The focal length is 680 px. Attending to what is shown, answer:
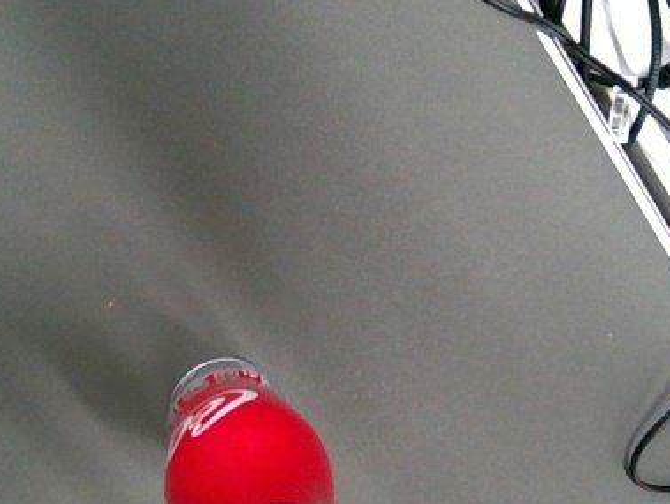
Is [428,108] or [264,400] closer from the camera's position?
[264,400]

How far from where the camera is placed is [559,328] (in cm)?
35.1

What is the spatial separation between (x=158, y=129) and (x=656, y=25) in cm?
25.3

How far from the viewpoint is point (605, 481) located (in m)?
0.36

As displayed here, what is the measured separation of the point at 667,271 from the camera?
0.37 meters

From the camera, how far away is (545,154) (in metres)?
0.35

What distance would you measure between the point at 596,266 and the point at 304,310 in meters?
0.15

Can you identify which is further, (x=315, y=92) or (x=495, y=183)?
(x=495, y=183)

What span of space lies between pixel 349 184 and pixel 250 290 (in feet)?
0.22

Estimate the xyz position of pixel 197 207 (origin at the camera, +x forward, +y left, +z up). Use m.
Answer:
(0.306, 0.062, 0.019)

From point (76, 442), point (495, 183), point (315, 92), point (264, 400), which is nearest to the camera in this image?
point (264, 400)

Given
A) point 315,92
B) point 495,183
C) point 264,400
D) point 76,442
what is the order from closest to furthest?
1. point 264,400
2. point 76,442
3. point 315,92
4. point 495,183

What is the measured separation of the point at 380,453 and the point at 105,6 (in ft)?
0.78

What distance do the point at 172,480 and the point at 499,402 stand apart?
20.0 centimetres

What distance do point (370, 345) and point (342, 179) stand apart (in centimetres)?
8.0

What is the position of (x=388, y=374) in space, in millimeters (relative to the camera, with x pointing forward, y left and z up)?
(327, -25, -59)

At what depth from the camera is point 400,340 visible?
0.33m

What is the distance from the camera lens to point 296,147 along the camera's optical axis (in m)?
0.32

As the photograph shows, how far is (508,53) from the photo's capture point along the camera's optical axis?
13.69 inches

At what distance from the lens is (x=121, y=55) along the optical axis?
0.985 feet

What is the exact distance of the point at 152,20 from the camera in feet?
1.00

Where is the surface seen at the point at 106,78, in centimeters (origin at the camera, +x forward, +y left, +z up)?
(29.8, 9.9, 7.5)
